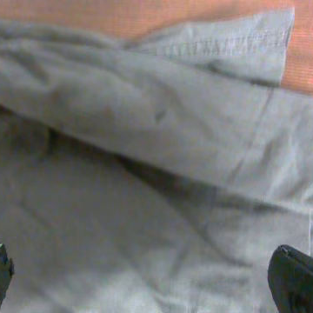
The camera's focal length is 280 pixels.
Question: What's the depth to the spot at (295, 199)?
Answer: 157 mm

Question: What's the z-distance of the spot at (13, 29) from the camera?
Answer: 241 mm

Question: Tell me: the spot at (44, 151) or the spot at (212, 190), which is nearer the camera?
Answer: the spot at (212, 190)

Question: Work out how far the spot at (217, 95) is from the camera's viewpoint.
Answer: 180 mm

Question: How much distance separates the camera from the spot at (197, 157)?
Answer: 176 mm

